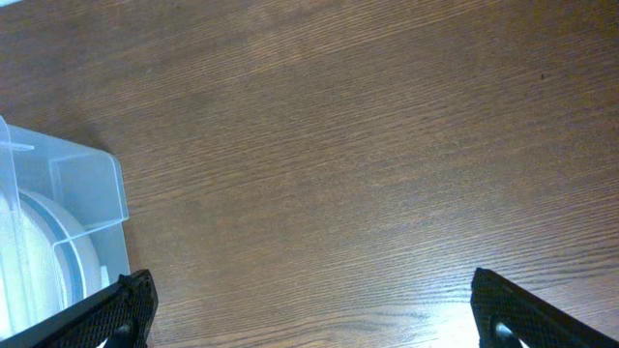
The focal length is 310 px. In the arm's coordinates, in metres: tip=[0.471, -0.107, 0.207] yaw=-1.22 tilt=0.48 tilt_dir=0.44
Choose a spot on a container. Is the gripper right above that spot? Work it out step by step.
Container: pixel (44, 187)
Going straight down, the gripper lands at: (318, 219)
Error right in the image ≈ -0.285 m
Error up in the image ≈ 0.031 m
Image right, in the arm's axes = (cos(yaw), sin(yaw)) = (cos(-1.22), sin(-1.22)) = (0.344, -0.939)
Image up, in the arm's axes = (-sin(yaw), cos(yaw)) = (0.939, 0.344)
Move = error right · image right + error up · image up = -0.285 · (0.344, -0.939) + 0.031 · (0.939, 0.344) = (-0.069, 0.278) m
New position = tip + move = (0.471, -0.107) + (-0.069, 0.278) = (0.402, 0.171) m
Distance to move = √((-0.069)² + 0.278²) = 0.286 m
Lined up (within 0.02 m)? 0.286 ≥ 0.02, so no
